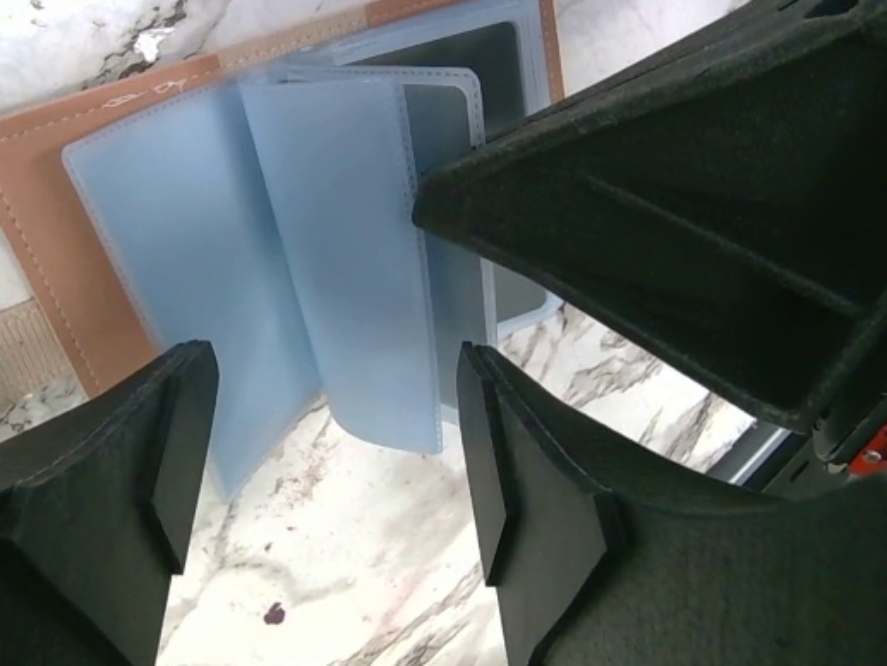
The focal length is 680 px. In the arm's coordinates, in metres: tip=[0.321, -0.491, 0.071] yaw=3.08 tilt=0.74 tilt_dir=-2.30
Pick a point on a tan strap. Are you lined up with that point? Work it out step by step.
Tan strap: at (7, 356)
Where the gripper would land if lowered vertically: (279, 313)
Error right in the picture ≈ -0.064 m
Error up in the picture ≈ -0.003 m
Picture right, in the arm's axes = (cos(yaw), sin(yaw)) = (cos(3.08), sin(3.08)) = (-0.998, 0.062)
Picture up, in the arm's axes = (-sin(yaw), cos(yaw)) = (-0.062, -0.998)
Move = error right × picture right + error up × picture up = -0.064 × (-0.998, 0.062) + (-0.003) × (-0.062, -0.998) = (0.064, -0.001) m
Target = tip + move = (0.321, -0.491) + (0.064, -0.001) = (0.385, -0.492) m
Distance to move = √(0.064² + (-0.001)²) = 0.064 m
Lined up (within 0.02 m)? 0.064 ≥ 0.02, so no
